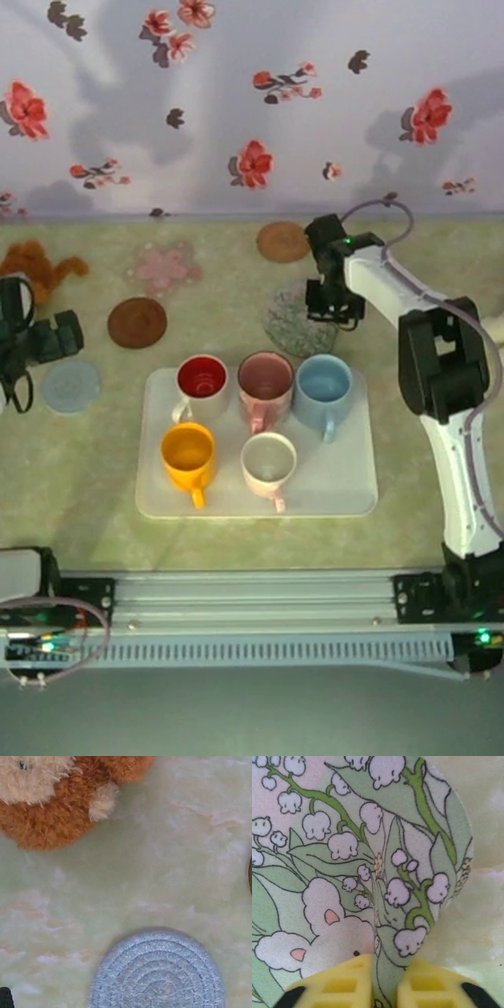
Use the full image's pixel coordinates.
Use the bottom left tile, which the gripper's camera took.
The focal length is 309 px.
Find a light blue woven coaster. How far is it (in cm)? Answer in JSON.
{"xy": [156, 998], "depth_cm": 23.2}
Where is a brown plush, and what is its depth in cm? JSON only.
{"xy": [62, 764], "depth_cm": 19.9}
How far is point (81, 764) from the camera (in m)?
0.206
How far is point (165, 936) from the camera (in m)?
0.246
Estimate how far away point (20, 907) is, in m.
0.250
